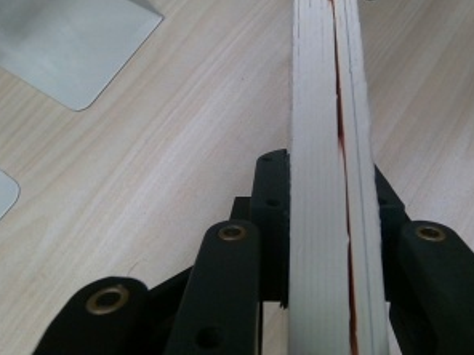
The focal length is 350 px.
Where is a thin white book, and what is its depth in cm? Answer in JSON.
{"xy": [337, 298], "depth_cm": 6.6}
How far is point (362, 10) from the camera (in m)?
0.229
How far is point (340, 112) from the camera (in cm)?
8.5
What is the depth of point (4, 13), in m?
0.240
